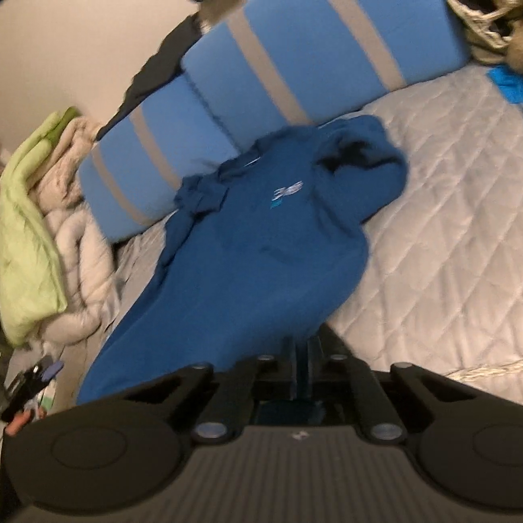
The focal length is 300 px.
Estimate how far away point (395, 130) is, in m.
0.44
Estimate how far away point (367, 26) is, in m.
0.41
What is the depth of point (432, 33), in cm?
38.1
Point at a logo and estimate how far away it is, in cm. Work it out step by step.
Pixel: (285, 191)
Edges: (271, 201), (300, 181)
Apparent size = √((300 - 271)² + (201 - 181)²) = 35 px
Actual size ≈ 6.6 cm
Distance from the camera = focal length × actual size / apparent size = 300 × 6.6 / 35 = 56.6 cm
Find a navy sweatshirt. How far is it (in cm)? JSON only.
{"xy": [267, 249], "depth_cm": 46.5}
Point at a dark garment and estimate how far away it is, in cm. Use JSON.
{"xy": [162, 68], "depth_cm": 58.8}
